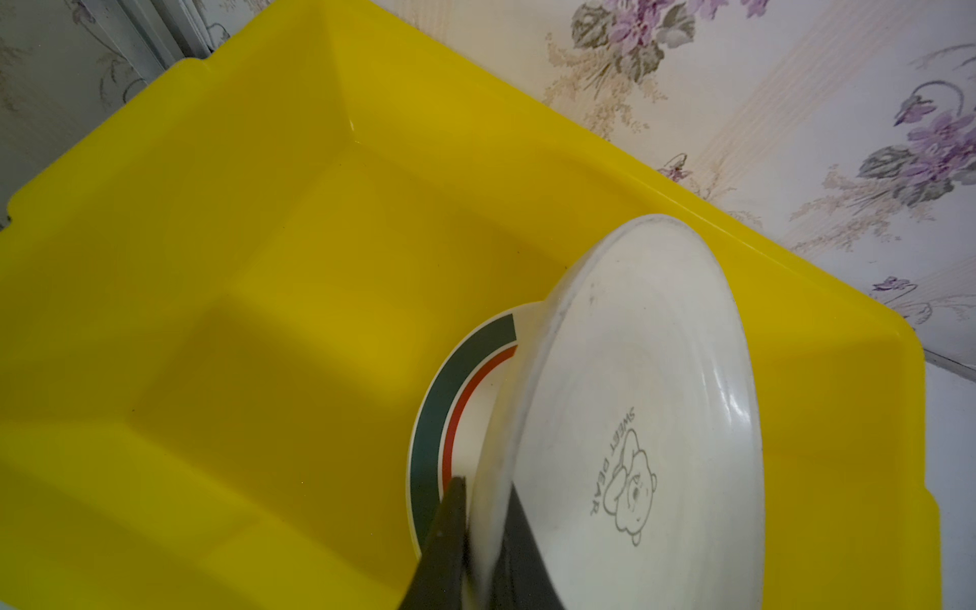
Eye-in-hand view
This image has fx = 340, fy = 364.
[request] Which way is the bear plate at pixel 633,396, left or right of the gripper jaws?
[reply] Right.
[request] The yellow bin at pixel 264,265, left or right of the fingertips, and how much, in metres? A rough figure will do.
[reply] 0.14 m left.
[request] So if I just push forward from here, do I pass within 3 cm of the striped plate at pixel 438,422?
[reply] No.
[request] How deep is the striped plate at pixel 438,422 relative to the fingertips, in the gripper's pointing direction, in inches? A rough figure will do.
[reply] 3 in.
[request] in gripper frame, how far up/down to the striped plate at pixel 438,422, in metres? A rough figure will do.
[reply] 0.05 m down.
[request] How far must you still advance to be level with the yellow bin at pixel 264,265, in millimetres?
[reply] 146 mm.
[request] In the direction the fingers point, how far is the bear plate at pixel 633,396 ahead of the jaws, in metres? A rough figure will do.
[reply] 0.06 m.
